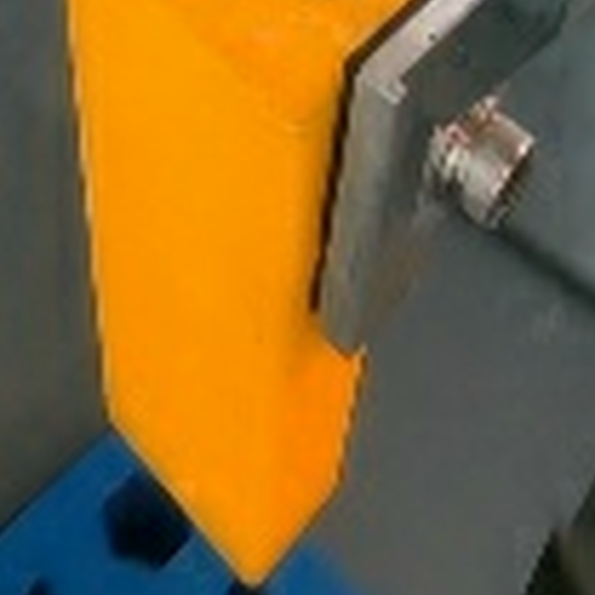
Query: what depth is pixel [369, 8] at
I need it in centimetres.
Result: 12
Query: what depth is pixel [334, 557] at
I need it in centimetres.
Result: 48
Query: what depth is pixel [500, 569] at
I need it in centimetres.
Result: 49
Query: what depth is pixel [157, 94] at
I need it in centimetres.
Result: 13
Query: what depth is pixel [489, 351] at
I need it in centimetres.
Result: 59
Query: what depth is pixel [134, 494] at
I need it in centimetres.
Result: 43
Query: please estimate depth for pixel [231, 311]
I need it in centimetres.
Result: 14
